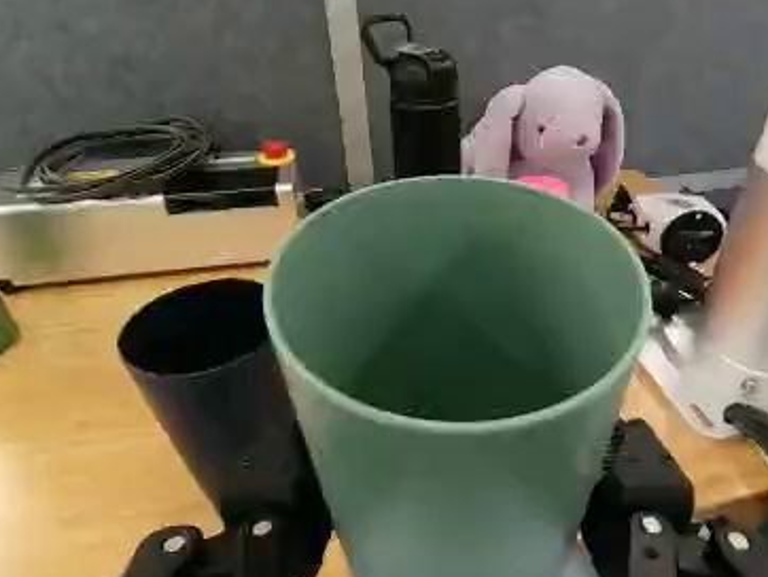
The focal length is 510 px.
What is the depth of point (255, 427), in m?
0.293
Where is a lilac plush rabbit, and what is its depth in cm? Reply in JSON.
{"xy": [556, 126], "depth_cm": 60.4}
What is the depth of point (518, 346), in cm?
14.4
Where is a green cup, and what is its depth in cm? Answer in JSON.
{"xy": [457, 321], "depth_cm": 14.5}
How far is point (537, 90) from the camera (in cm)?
60.3
